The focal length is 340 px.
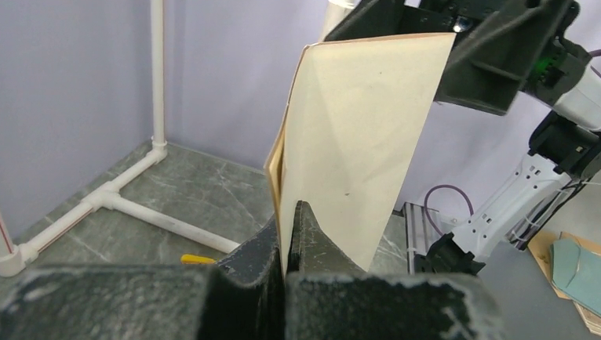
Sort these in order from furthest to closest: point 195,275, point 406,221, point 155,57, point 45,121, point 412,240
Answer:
point 406,221 → point 412,240 → point 155,57 → point 45,121 → point 195,275

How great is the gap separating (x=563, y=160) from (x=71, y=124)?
84.1cm

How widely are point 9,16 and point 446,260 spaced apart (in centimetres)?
76.9

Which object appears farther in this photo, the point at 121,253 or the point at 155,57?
the point at 155,57

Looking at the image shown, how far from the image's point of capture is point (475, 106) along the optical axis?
0.199 metres

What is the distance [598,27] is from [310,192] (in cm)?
82.8

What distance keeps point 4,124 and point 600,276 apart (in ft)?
4.151

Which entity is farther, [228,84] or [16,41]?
[228,84]

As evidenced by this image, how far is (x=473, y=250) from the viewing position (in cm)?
54.3

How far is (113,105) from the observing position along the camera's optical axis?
2.453 ft

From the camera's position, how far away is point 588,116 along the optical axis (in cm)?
40.8

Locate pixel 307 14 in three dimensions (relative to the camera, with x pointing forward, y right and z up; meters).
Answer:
(0.713, 0.015, 0.331)

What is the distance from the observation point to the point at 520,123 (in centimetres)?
73.0

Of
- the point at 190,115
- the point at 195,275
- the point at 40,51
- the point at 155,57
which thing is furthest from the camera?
the point at 190,115

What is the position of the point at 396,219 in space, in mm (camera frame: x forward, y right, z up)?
(848, 243, -125)

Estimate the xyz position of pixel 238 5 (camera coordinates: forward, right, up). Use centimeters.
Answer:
(73.6, -13.6, 36.1)

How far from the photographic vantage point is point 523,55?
197 millimetres

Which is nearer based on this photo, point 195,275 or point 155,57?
point 195,275

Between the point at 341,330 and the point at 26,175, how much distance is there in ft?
2.400

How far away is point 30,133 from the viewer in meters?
0.574

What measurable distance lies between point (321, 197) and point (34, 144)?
644 mm

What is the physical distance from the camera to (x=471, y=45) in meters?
0.173

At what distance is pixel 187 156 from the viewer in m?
0.883
